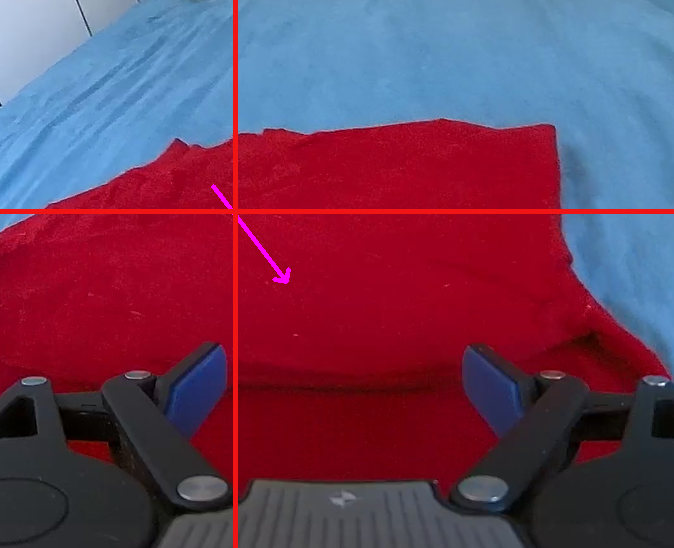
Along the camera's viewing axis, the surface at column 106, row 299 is 26.2 cm out.
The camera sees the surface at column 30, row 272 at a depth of 30.2 cm.
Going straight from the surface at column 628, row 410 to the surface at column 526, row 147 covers 22.5 cm.
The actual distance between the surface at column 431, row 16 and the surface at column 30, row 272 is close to 50.4 cm.
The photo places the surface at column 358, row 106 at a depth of 38.0 cm.
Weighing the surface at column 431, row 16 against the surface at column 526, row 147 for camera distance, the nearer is the surface at column 526, row 147.
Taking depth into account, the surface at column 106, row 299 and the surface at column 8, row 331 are 8.4 cm apart.
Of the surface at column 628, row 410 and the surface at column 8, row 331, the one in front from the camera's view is the surface at column 628, row 410.
